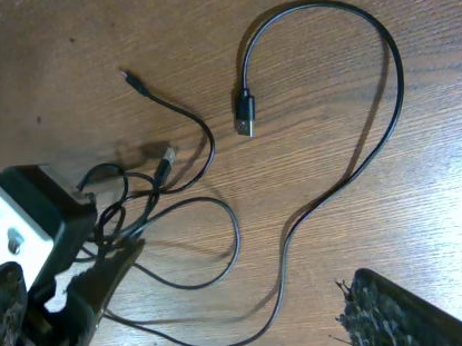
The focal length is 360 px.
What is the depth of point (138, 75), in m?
0.283
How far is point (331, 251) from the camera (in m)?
0.285
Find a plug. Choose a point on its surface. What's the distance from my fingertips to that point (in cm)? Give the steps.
Where the fingertips would meet: pixel (189, 284), depth ≈ 9.5 cm
Plug: pixel (244, 120), depth ≈ 26.4 cm
Ahead = object depth - fingertip depth = 26.4 - 9.5 = 16.9 cm
Right of the fingertips ≈ 3.9 cm
Down from the fingertips ≈ -5.7 cm
Distance = sqrt(ahead^2 + right^2 + down^2) = sqrt(16.9^2 + 3.9^2 + (-5.7)^2) = 18.3 cm
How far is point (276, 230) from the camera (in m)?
0.293
